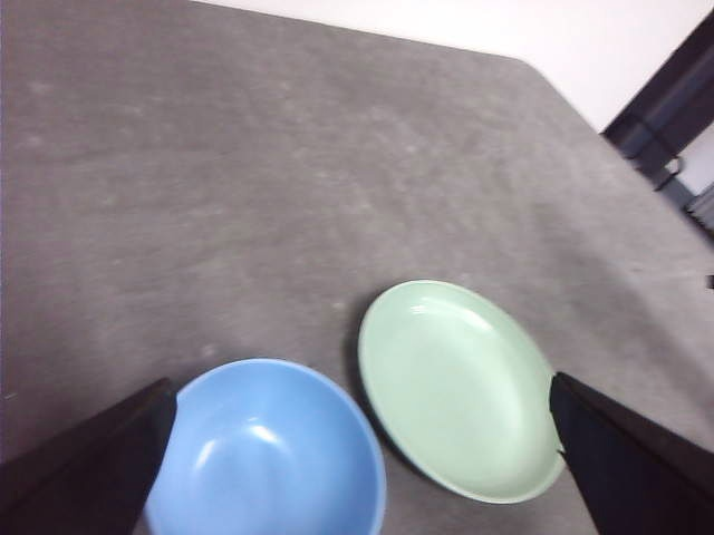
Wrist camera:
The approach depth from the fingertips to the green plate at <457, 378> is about 282 millimetres.
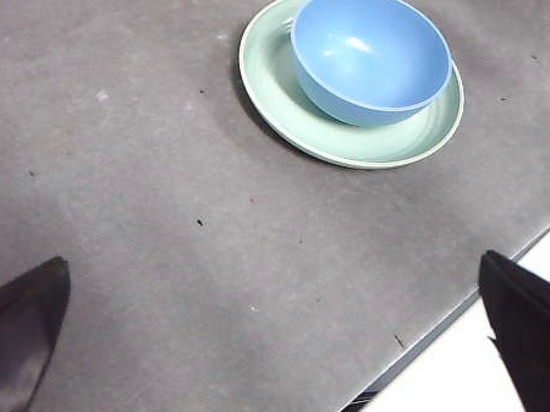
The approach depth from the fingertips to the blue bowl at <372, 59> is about 392 millimetres.
